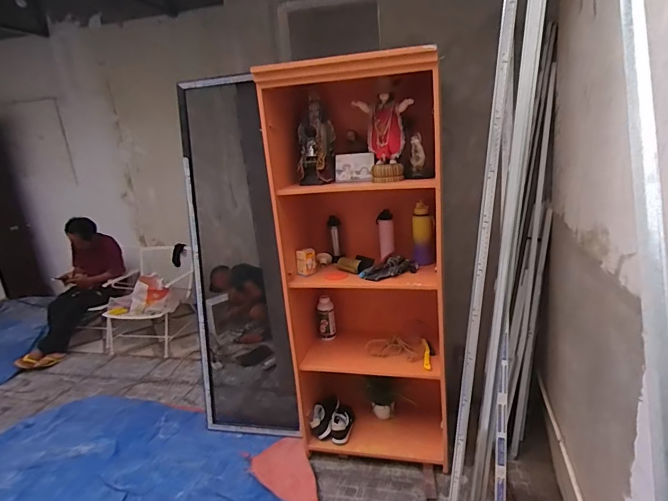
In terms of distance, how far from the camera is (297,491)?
190.2cm

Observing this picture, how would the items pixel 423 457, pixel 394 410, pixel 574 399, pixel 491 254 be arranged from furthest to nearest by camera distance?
pixel 394 410, pixel 423 457, pixel 574 399, pixel 491 254

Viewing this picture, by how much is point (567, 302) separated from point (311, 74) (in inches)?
53.11

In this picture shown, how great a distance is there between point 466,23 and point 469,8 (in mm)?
59

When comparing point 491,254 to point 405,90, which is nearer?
point 491,254

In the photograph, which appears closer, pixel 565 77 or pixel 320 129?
pixel 565 77

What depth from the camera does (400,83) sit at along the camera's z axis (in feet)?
5.45

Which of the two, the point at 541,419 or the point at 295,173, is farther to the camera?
the point at 541,419

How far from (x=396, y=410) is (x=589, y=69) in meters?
1.72

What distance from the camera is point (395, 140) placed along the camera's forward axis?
1650 millimetres

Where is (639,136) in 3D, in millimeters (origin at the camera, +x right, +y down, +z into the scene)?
(395, -147, 497)

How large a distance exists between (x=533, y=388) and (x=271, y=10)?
223.6cm

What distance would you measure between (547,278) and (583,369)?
496 mm

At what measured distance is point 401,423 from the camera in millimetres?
2036

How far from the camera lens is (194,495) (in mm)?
1988

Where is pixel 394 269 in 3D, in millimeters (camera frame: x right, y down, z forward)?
(276, 84, 1821)

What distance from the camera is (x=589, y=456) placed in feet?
4.44

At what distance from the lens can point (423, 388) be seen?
191.1cm

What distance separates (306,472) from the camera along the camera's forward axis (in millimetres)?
1998

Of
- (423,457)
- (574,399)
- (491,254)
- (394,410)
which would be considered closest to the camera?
(491,254)

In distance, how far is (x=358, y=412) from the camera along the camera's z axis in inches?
84.17

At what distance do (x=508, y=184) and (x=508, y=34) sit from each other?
0.41 metres

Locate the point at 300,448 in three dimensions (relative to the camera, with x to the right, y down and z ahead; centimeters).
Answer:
(-17.1, 105.2, 217.9)
